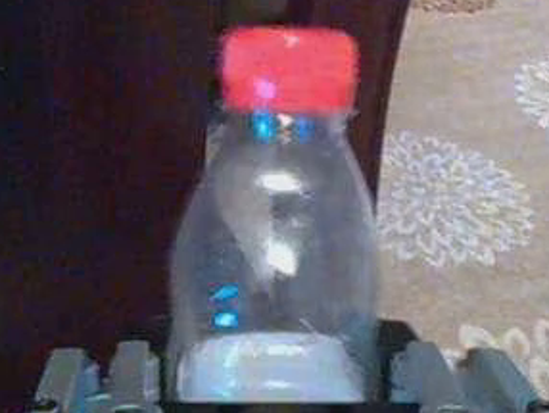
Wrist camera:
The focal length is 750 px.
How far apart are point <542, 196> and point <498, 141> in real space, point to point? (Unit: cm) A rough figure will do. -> 15 cm
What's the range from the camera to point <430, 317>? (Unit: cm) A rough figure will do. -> 90 cm
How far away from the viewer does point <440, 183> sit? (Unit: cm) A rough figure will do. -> 112 cm
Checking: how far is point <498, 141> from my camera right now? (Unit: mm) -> 1226 mm
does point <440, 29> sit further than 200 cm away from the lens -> no
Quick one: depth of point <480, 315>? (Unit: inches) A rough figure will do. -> 36 in
